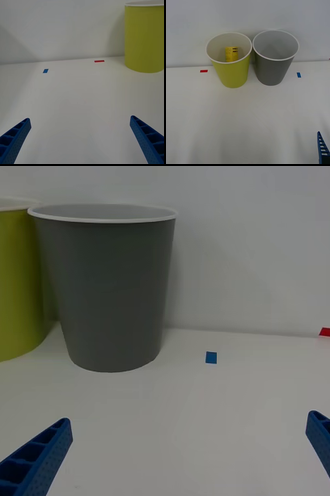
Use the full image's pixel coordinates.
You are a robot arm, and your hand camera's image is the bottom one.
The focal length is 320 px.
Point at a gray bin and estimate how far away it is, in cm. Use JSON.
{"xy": [115, 291], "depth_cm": 42.4}
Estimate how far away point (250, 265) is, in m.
0.58
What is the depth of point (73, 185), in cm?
53.7
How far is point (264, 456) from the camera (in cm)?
36.0
